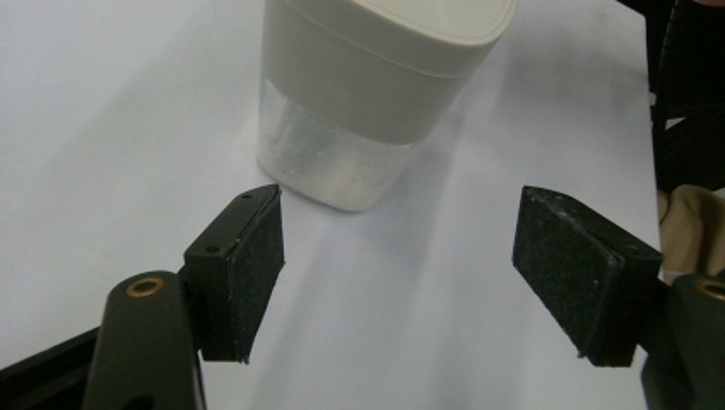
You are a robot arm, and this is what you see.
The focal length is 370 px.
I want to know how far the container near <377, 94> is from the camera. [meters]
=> The container near <377, 94> sits 0.114 m from the camera.
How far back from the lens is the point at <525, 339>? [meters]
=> The distance from the camera to the point at <525, 339> is 0.186 m.
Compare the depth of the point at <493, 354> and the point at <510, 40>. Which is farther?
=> Of the pair the point at <493, 354> and the point at <510, 40>, the one farther out is the point at <510, 40>.
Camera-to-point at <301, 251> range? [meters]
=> The z-distance from the camera to the point at <301, 251> is 0.176 m.
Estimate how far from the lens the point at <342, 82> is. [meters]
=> Judging by eye, the point at <342, 82> is 0.113 m from the camera.
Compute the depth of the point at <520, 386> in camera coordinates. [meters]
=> The estimated depth of the point at <520, 386> from the camera is 0.174 m.
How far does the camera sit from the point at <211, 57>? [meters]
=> The estimated depth of the point at <211, 57> from the camera is 0.212 m.
